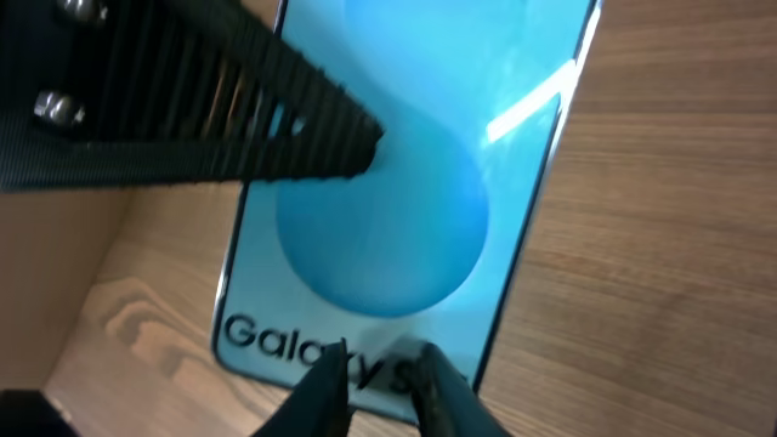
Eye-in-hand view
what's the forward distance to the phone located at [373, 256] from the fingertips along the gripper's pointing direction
It's 0.4 inches.
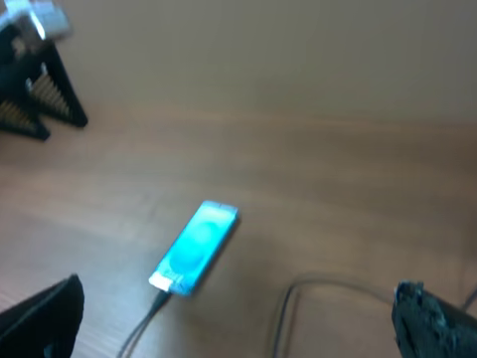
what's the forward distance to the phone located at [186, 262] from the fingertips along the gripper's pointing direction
It's 11.2 inches.
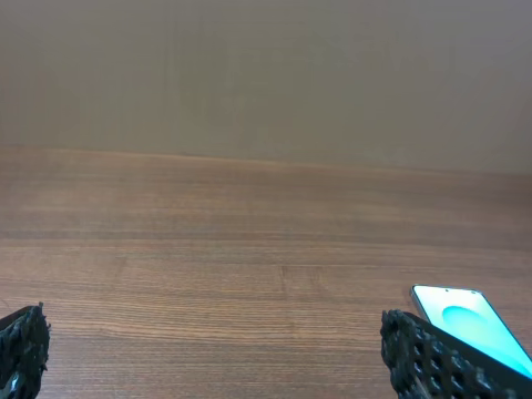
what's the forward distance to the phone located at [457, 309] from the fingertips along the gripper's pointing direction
It's 7.4 inches.
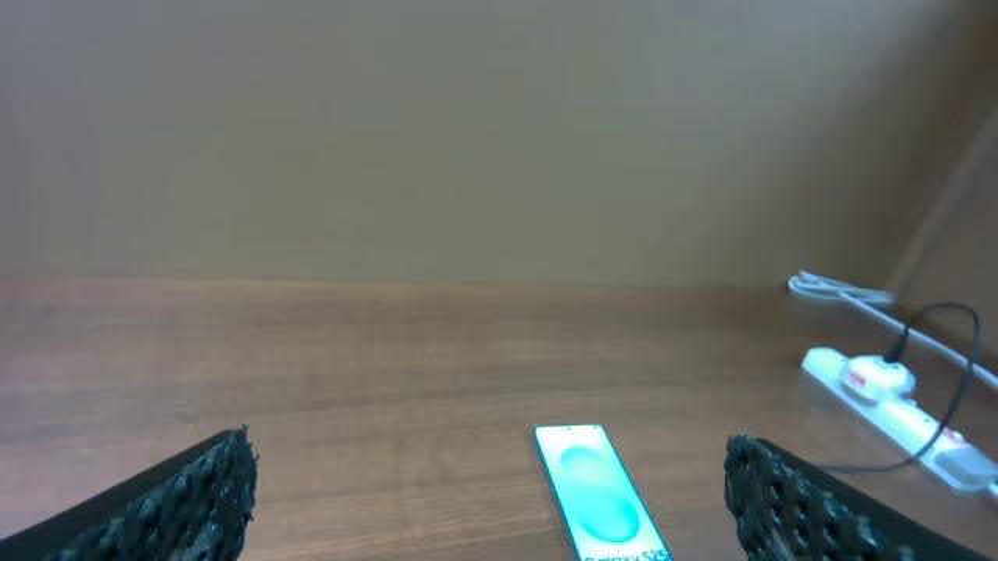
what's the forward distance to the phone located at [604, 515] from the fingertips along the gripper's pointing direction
It's 7.8 inches.
